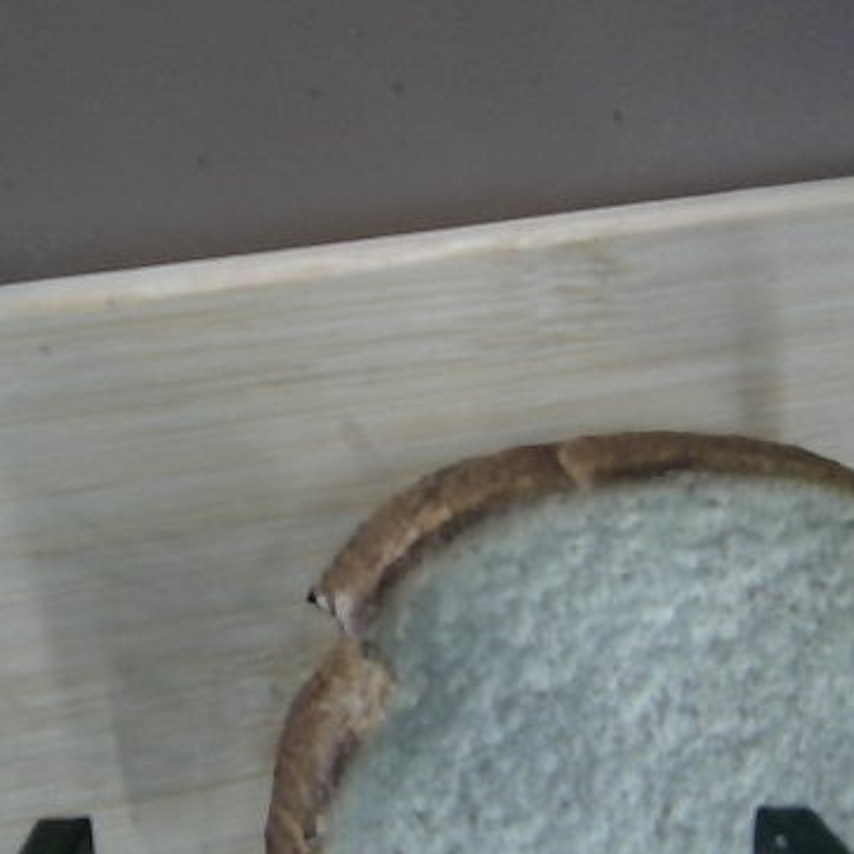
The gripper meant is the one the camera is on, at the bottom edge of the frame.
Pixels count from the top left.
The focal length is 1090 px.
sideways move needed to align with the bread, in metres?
Maybe 0.022 m right.
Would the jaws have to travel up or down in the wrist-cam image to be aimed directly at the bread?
Needs to go up.
